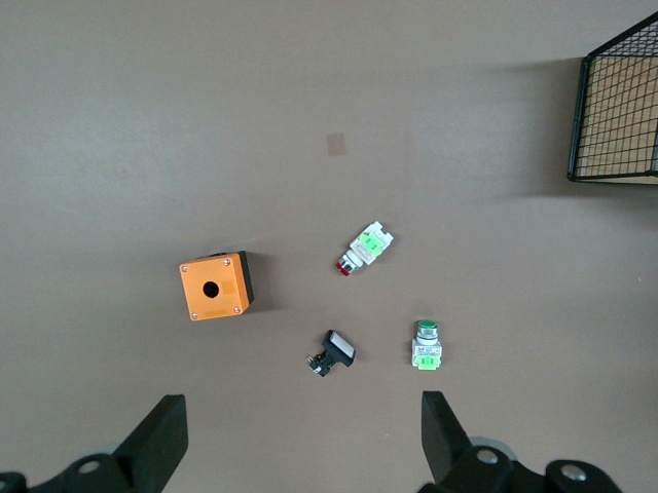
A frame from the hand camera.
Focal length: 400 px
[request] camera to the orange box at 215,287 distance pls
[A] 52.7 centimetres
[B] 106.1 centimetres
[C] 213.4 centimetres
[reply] [A]
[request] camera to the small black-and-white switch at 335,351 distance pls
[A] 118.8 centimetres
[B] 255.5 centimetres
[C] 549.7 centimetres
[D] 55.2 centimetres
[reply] [D]
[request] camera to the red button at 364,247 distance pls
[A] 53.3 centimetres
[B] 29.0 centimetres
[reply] [A]
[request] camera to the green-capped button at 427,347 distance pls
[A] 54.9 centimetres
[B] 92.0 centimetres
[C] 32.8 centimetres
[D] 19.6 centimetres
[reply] [A]
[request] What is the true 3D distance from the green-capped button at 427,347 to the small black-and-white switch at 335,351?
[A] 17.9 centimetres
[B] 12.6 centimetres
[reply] [B]
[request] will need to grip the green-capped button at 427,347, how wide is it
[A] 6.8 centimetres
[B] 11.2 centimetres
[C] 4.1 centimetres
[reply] [C]
